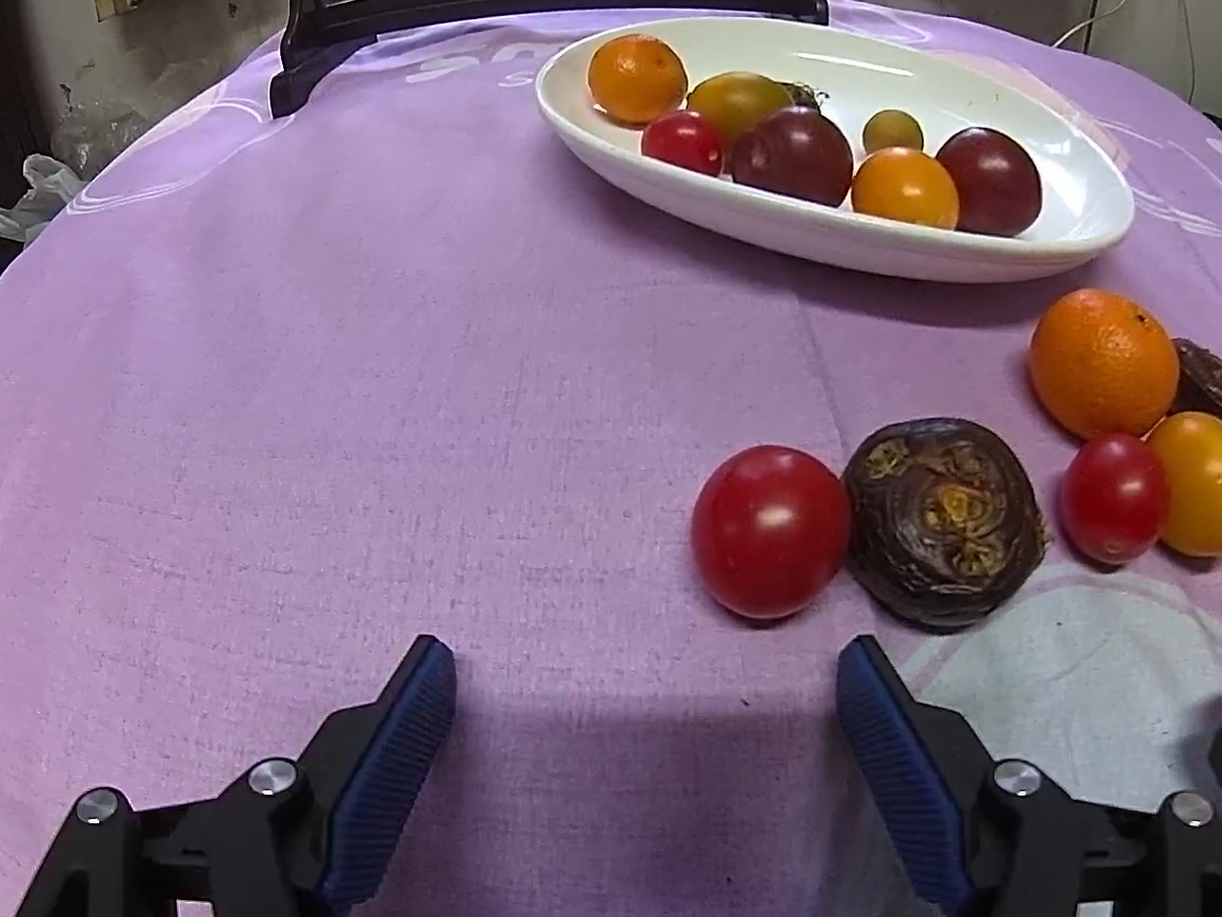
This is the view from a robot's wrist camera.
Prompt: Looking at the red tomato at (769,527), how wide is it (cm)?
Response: 2.9 cm

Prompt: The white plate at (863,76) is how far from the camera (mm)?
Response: 296 mm

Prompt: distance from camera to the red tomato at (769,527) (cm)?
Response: 11.3 cm

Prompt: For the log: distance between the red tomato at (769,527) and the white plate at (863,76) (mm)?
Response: 311 mm

